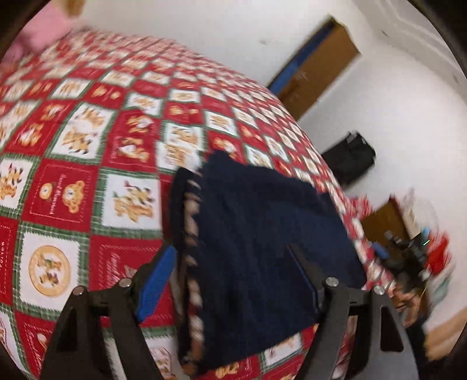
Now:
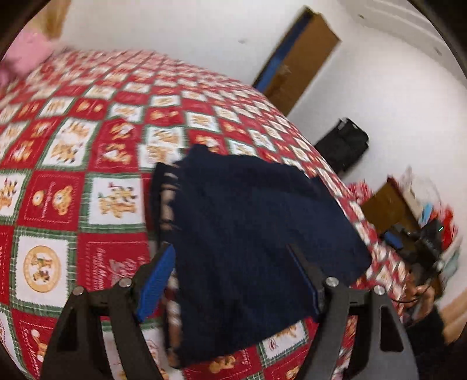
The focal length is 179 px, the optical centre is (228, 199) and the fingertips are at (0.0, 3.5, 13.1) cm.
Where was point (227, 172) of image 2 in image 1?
[246, 182]
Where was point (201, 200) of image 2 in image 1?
[220, 208]
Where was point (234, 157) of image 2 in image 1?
[252, 168]
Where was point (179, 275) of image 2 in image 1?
[201, 290]
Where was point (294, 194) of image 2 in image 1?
[304, 209]
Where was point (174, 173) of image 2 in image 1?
[198, 182]
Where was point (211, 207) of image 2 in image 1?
[230, 216]
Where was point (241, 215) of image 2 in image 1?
[256, 226]
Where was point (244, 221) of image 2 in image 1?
[259, 234]
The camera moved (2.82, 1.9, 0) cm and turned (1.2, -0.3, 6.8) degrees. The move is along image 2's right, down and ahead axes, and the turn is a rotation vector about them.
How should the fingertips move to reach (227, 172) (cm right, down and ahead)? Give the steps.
Match in image 1: (246, 182)
Lens distortion: small
Without the rotation = (246, 182) rotated by (-1.2, 0.3, -6.8) degrees = (245, 184)
Disparity in x = 245 − 227 = 18 px
Pixels from centre = 245 − 228 = 17 px
Depth = (focal length × move right − pixels from centre × move ahead) / disparity = (179 × 2.82 − 17 × 0) / 18 = (504.78 − 0) / 18 = 504.78 / 18 = 28.0 cm
Right of the camera = (x − centre x) × depth / focal length = (227 − 228) × 28.0 / 179 = -0.2 cm
Down from the camera = (y − centre y) × depth / focal length = (172 − 199) × 28.0 / 179 = -4.2 cm
Offset = (right, down, depth) − fingertips = (-0.2, -4.2, 28.0) − (0.0, 3.5, 13.1) = (-0.2, -7.7, 14.9) cm
Between the fingers? no
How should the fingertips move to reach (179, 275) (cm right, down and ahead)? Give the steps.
Match in image 1: (201, 290)
Lens distortion: large, but it has little effect on this depth
Without the rotation = (201, 290) rotated by (-1.2, 0.3, -6.8) degrees = (213, 297)
Disparity in x = 213 − 179 = 34 px
Pixels from centre = 213 − 228 = -15 px
Depth = (focal length × move right − pixels from centre × move ahead) / disparity = (179 × 2.82 − (-15) × 0) / 34 = (504.78 − 0) / 34 = 504.78 / 34 = 14.8 cm
Right of the camera ≈ -4.4 cm
Down from the camera ≈ 6.9 cm
Offset = (right, down, depth) − fingertips = (-4.4, 6.9, 14.8) − (0.0, 3.5, 13.1) = (-4.4, 3.4, 1.7) cm
Between the fingers? no
